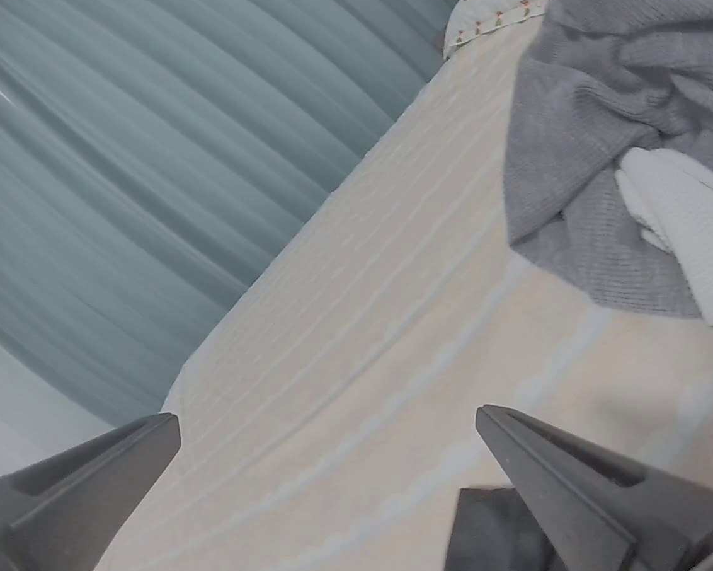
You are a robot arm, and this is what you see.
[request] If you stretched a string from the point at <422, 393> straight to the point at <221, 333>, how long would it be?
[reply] 92.3 centimeters
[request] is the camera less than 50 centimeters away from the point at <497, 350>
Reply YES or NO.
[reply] YES
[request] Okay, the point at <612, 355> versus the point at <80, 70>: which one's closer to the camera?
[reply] the point at <612, 355>
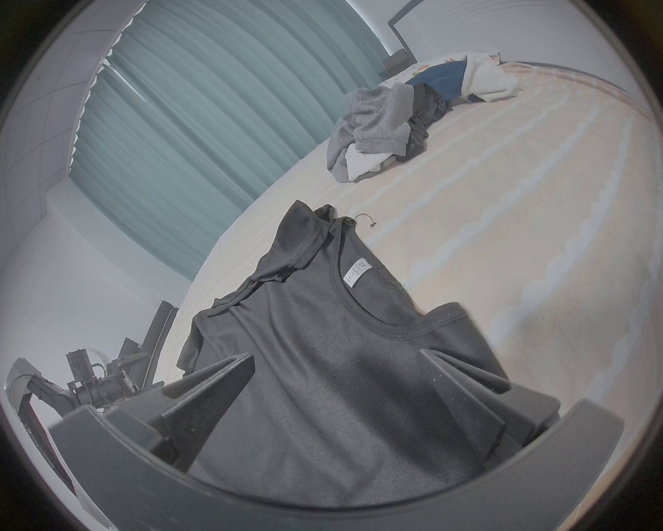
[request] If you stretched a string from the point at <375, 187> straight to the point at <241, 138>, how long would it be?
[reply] 150.6 centimeters
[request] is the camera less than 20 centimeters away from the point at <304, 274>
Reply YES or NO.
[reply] NO
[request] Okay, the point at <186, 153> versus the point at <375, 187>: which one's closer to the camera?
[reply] the point at <375, 187>
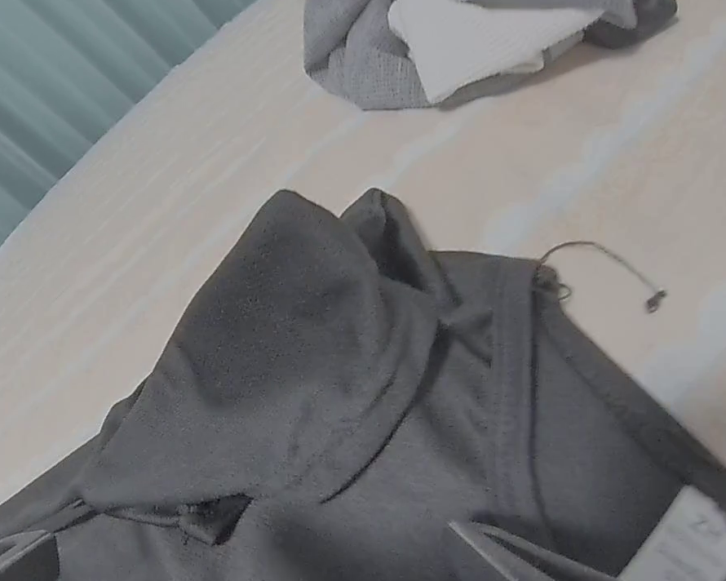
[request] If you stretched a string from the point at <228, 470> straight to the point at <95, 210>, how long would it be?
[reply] 50.8 centimeters
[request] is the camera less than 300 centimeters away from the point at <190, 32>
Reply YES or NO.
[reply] YES
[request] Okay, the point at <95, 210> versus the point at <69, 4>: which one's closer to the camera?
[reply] the point at <95, 210>
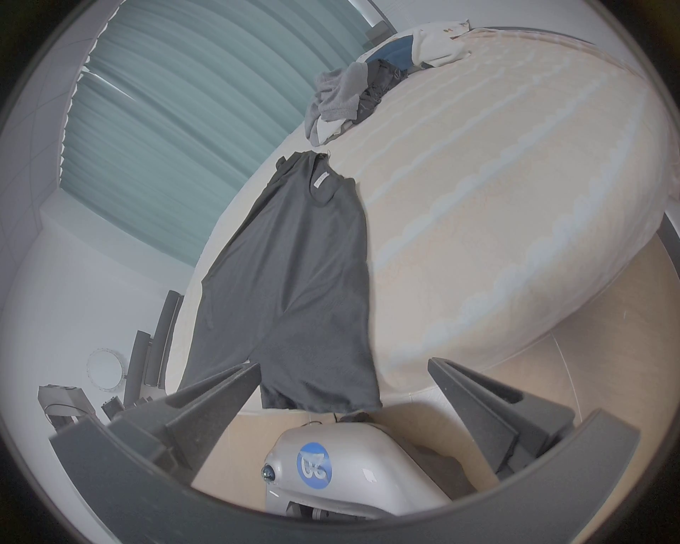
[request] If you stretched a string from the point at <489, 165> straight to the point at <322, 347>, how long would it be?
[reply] 21.2 centimeters
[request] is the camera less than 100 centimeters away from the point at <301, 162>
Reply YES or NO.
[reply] YES
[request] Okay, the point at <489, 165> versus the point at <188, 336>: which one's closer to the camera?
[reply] the point at <489, 165>
